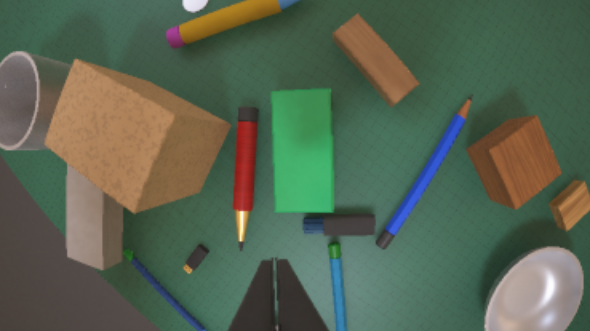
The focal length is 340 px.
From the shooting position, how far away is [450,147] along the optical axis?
0.24 m

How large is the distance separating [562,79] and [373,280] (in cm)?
23.5

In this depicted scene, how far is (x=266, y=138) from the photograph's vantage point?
10.28 inches

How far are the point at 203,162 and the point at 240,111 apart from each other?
0.05 m

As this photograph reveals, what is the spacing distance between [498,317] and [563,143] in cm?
15.6

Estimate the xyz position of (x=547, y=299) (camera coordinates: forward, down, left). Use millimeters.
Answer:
(230, 122, -226)

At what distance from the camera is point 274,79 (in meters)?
0.26

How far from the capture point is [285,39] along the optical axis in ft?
0.83

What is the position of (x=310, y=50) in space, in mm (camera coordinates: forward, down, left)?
(252, -88, -13)

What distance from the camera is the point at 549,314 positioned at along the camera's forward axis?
8.86 inches

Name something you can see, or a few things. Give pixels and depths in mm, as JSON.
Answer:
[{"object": "block", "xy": [302, 151], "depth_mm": 229}, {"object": "box", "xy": [133, 136], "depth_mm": 172}, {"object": "plug", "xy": [341, 224], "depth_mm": 244}, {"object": "pencil", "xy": [338, 295], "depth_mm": 252}, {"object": "marker", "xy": [245, 168], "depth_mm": 249}]

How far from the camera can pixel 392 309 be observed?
10.07 inches

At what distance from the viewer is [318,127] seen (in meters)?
0.23

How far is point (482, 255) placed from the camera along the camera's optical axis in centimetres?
24.3
